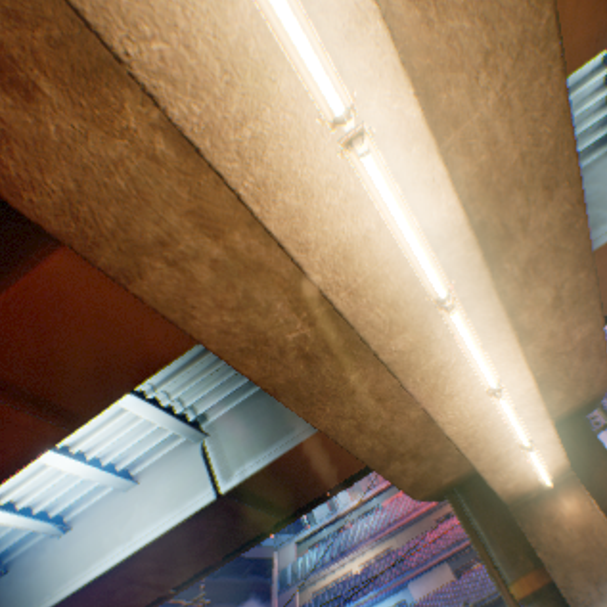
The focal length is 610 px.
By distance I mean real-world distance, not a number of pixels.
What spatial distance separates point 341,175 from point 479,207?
234 cm

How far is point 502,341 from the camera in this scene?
758 cm

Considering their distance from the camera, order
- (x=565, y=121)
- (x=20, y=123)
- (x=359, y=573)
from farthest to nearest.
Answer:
(x=359, y=573), (x=565, y=121), (x=20, y=123)

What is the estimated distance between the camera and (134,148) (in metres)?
5.01

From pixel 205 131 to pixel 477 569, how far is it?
24.6 metres

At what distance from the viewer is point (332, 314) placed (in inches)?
279

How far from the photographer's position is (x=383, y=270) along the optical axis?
5.95 meters

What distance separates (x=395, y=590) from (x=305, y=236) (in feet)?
87.4

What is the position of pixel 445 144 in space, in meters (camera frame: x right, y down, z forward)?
(1.35, -1.44, 6.03)

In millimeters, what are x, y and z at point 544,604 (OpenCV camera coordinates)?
(4855, 6028, 11218)

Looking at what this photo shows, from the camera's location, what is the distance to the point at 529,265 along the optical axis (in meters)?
7.77

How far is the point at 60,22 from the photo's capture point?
447 cm

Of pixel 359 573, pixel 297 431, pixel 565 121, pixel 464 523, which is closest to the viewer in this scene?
pixel 565 121

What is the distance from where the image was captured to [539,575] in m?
11.5

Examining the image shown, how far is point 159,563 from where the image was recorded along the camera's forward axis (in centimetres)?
1151

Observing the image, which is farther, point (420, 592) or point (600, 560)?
point (420, 592)

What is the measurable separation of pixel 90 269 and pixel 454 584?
23.0 meters

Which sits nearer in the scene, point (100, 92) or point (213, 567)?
point (100, 92)

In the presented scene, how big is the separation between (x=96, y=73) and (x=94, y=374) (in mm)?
3967

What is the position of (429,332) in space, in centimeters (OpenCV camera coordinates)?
(144, 36, 689)

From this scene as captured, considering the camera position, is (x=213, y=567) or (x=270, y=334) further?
(x=213, y=567)

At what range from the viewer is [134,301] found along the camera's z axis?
7062 mm

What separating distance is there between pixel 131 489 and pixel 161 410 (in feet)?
7.71
